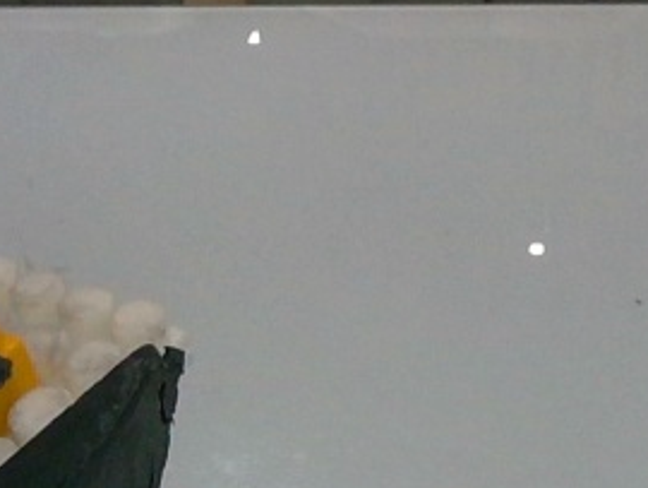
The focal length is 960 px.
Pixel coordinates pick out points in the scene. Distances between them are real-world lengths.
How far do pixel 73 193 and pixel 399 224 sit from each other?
0.721 ft

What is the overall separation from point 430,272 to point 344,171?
0.129 meters

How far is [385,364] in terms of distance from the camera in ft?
1.612

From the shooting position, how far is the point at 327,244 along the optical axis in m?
0.584

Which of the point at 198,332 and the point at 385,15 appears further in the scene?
the point at 385,15

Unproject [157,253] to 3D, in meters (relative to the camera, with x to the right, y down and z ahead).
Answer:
(-0.097, 0.004, 0.588)

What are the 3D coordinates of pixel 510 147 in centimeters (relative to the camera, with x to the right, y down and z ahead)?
(13.0, -6.7, 65.7)

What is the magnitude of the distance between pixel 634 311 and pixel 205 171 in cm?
30.6

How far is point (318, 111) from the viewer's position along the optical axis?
2.374 ft

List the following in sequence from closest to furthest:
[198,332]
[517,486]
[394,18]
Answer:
[517,486]
[198,332]
[394,18]

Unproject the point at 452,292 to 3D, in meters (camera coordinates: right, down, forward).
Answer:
(0.072, 0.026, 0.534)

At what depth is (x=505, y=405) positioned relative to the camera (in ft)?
1.511

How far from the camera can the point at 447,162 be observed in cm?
64.9

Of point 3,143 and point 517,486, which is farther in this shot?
point 3,143

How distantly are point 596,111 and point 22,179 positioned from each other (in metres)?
0.408

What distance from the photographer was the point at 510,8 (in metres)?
0.854

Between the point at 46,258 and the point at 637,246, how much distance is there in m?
0.349

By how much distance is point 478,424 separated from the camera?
45.2 centimetres

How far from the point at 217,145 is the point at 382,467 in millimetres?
323

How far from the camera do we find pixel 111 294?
507 millimetres

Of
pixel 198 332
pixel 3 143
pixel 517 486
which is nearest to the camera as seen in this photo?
pixel 517 486

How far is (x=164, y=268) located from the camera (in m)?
0.576
